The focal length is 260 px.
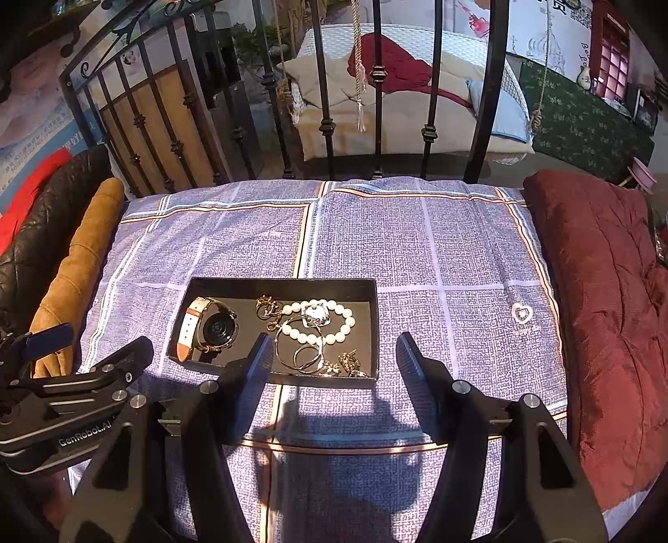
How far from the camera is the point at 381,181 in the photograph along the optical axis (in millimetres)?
369

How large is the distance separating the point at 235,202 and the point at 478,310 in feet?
1.248

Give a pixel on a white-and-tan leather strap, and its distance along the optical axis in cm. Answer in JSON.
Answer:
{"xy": [190, 328], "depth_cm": 20.2}

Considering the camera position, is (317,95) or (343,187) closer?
(343,187)

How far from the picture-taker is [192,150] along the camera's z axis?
609 mm

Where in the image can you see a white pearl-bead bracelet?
(342, 320)

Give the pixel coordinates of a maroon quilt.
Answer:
(605, 313)

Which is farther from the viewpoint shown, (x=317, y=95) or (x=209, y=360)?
(x=317, y=95)

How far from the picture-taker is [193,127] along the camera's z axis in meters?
0.545

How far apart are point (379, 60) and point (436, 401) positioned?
0.533 m

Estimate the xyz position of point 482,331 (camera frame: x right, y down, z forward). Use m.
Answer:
(0.158, 0.065, 0.233)

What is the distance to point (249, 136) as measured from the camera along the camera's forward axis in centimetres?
112.6

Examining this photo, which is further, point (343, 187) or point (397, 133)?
point (397, 133)

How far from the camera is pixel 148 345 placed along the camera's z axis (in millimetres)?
124

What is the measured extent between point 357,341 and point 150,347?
18.4 centimetres

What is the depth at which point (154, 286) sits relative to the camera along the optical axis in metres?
0.295

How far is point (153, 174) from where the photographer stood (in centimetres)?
68.7

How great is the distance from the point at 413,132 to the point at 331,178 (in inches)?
20.56

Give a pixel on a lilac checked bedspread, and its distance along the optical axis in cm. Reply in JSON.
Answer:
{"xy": [418, 251], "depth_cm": 30.1}

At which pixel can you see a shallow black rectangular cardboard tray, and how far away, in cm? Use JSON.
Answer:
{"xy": [368, 293], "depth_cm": 25.4}

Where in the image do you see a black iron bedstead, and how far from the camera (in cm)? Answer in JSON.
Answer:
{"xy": [326, 125], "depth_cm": 50.5}

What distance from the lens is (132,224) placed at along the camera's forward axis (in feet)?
1.288

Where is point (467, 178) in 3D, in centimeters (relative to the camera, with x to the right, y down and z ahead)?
(33.0, -22.4, 54.1)
